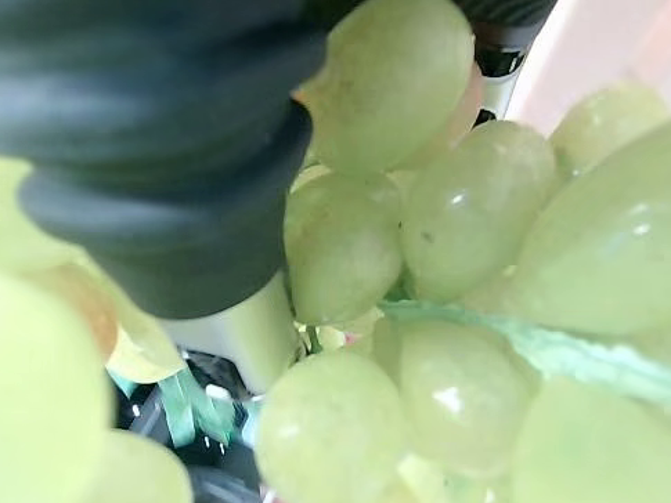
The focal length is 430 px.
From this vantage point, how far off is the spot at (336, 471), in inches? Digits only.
2.5
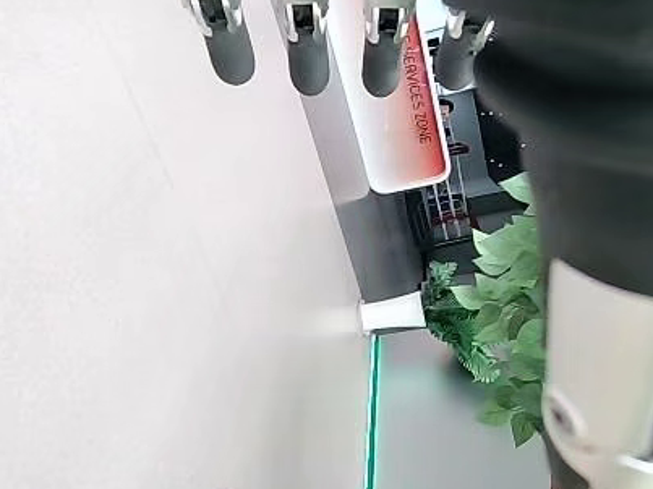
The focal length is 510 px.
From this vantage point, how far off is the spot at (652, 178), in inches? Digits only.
2.3
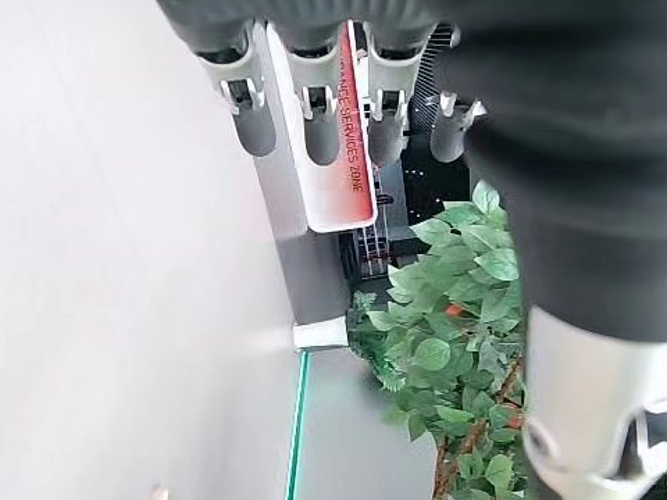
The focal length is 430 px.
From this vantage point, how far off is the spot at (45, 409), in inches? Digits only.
25.3
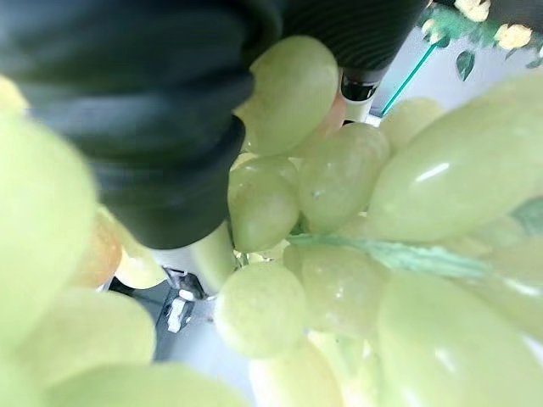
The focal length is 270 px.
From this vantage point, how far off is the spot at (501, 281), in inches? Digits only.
2.7
